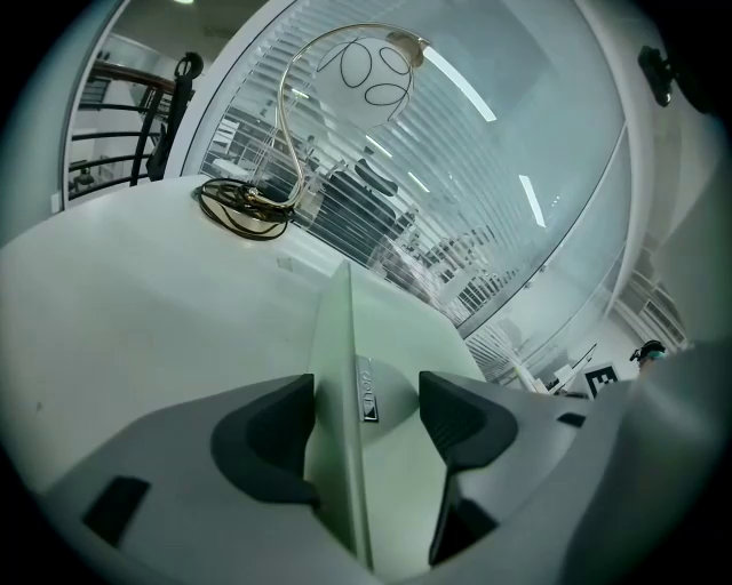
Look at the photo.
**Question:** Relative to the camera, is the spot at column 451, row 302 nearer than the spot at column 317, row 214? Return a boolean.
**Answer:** false

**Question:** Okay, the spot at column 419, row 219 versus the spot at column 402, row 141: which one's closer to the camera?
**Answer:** the spot at column 402, row 141

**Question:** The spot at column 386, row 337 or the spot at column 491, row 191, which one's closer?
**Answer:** the spot at column 386, row 337

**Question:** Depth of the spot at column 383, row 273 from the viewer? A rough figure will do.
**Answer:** 18 inches

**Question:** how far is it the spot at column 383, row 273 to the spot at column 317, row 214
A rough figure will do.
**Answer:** 9 inches

